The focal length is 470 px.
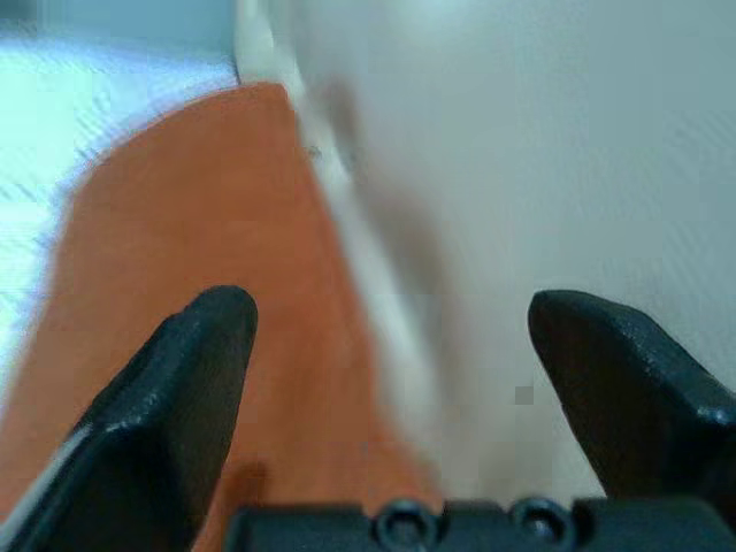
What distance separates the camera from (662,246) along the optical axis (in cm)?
11.7

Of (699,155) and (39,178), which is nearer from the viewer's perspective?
(699,155)

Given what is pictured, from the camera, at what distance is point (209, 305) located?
8.6 centimetres

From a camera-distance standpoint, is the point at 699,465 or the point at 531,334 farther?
the point at 531,334

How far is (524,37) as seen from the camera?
0.541ft

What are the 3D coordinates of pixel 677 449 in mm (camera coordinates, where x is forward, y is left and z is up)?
(63, -42, -24)

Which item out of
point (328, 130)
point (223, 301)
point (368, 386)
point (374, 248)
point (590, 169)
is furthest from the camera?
point (328, 130)

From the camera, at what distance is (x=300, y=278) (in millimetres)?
224

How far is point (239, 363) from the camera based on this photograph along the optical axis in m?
0.092

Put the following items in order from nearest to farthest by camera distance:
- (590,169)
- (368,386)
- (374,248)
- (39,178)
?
1. (590,169)
2. (368,386)
3. (374,248)
4. (39,178)

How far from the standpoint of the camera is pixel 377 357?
21.7cm

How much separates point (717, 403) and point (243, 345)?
7.8cm

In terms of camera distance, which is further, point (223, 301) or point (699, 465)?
point (223, 301)

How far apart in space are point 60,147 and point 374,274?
19.14 inches

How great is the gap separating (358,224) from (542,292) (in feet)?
0.645

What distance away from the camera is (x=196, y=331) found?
0.246 ft

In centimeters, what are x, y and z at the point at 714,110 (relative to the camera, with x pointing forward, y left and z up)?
(10.9, -8.1, 3.8)

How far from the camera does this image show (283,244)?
0.791 ft

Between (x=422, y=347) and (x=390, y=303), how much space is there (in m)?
0.036

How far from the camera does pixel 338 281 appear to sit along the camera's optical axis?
0.798 ft

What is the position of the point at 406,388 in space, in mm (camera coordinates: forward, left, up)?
(209, -17, -53)
